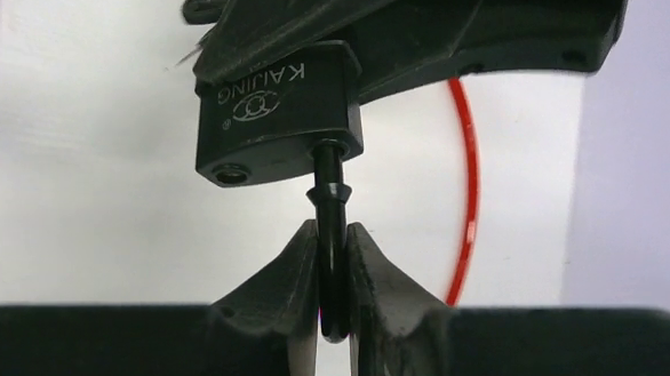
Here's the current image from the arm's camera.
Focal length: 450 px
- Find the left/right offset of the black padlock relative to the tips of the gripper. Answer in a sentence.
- In the left-right direction, the black padlock is displaced from the claw by 2.0 centimetres left.
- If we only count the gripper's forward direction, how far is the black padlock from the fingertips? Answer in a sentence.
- Only counting the approach direction, the black padlock is forward of the fingertip plane by 1.4 centimetres.
